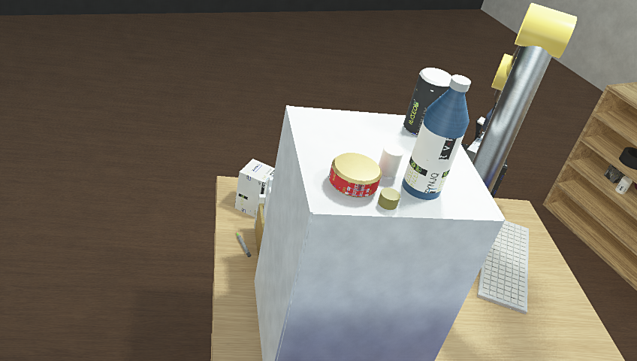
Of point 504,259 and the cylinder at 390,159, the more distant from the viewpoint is point 504,259.
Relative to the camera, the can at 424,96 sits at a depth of 1.12 meters.
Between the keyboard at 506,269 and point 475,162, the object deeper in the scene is the keyboard at 506,269.
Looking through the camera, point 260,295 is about 1.37 meters away.
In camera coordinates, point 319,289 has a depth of 1.04 meters.
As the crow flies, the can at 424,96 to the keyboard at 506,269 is 0.74 meters.
